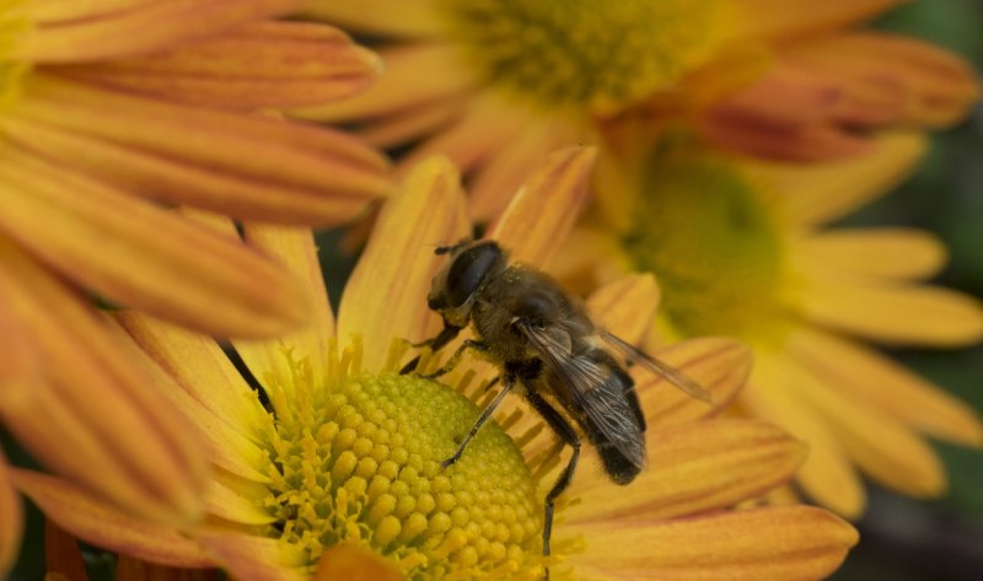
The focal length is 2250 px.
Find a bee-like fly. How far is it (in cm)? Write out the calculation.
Pixel: (546, 359)
Opposite edges: (438, 248), (644, 467)
Span in the image = √((644 - 438)² + (467 - 248)²) = 301 px
Physical span ≈ 1.4 cm
Depth = focal length · physical span / span in the image = 2250 · 1.4 / 301 = 10.5 cm
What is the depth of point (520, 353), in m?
0.103
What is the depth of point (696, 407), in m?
0.105
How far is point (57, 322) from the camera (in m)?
0.078
